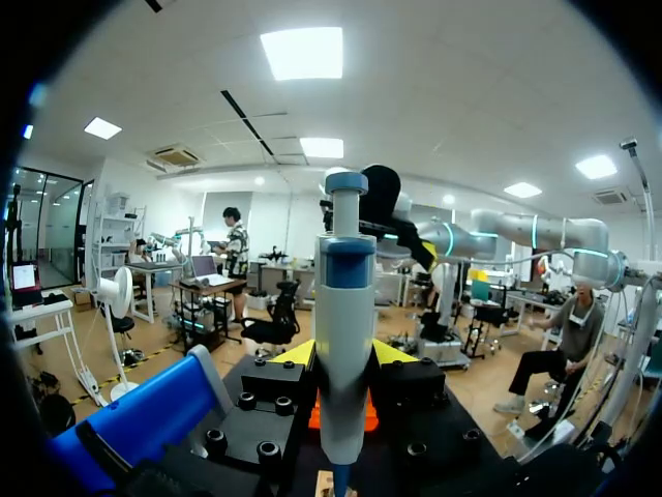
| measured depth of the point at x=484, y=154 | 2.31 m. |
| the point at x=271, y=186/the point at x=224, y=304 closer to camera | The point at x=224, y=304. |
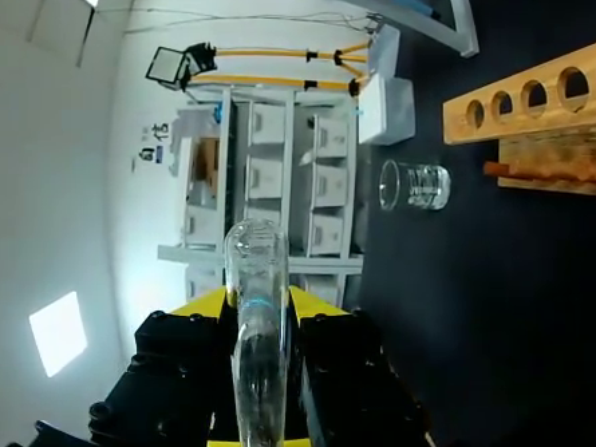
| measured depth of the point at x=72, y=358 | 1.65 m. |
